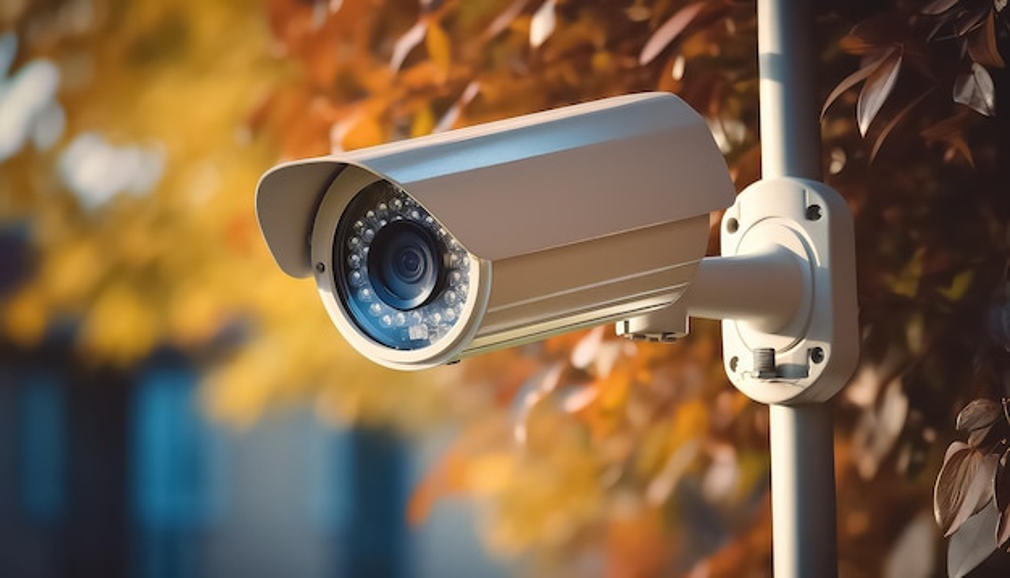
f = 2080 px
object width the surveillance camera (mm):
82
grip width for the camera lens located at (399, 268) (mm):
63
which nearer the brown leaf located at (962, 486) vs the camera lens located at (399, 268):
camera lens
